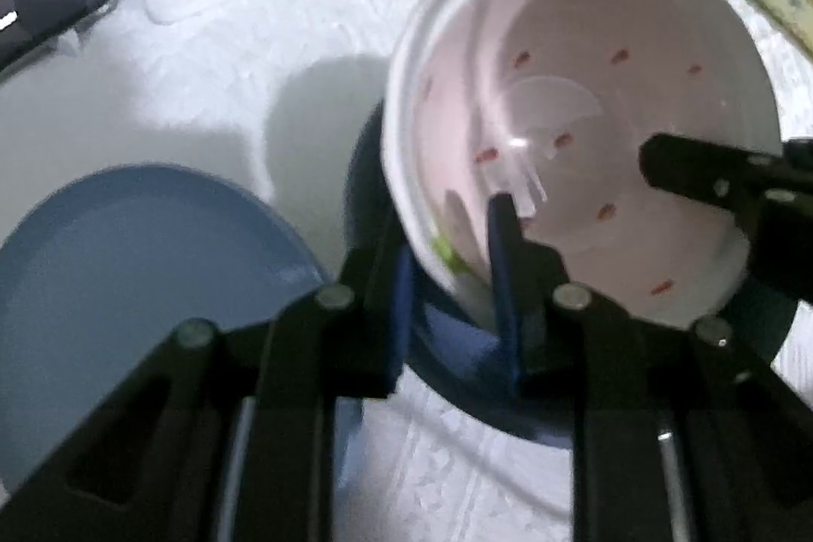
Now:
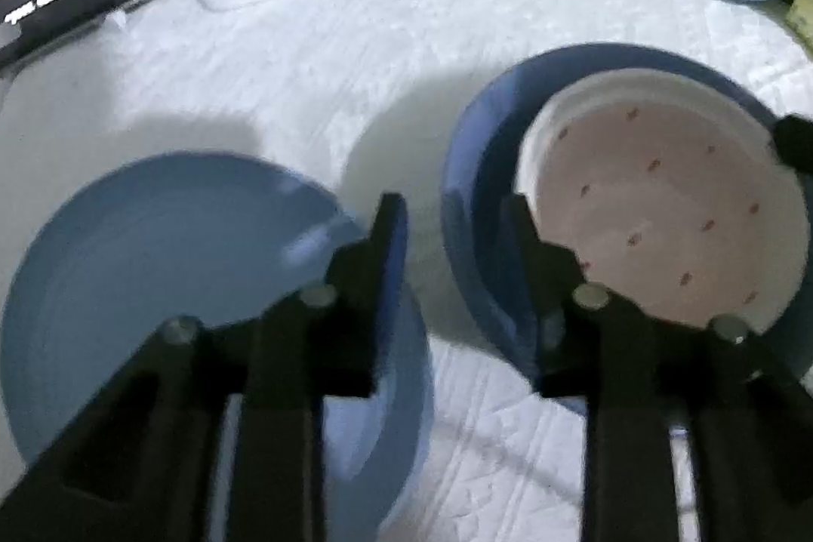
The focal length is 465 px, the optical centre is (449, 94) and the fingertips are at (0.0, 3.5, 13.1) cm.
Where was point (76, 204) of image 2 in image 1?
[32, 223]
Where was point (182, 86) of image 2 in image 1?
[130, 101]
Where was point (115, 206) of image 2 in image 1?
[67, 223]
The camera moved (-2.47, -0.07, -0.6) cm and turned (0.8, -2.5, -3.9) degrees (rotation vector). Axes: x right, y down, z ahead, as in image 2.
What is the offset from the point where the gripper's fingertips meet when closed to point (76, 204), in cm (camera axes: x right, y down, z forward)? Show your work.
Match in image 1: (32, 223)
Lens distortion: too large to triangulate
Depth: about 16.5 cm
Right of the camera: about -17.9 cm
Down from the camera: about 5.3 cm
From the fingertips = (right, down, depth) - fingertips = (-17.9, 5.3, 16.5) - (0.0, 3.5, 13.1) = (-17.9, 1.8, 3.4) cm
Would closing now pinch that exact spot? no
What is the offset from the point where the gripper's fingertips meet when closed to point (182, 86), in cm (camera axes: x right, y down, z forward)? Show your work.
Match in image 1: (130, 101)
Lens distortion: too large to triangulate
Depth: about 27.8 cm
Right of the camera: about -18.1 cm
Down from the camera: about -0.5 cm
From the fingertips = (right, down, depth) - fingertips = (-18.1, -0.5, 27.8) - (0.0, 3.5, 13.1) = (-18.1, -4.0, 14.7) cm
Would closing now pinch that exact spot? no
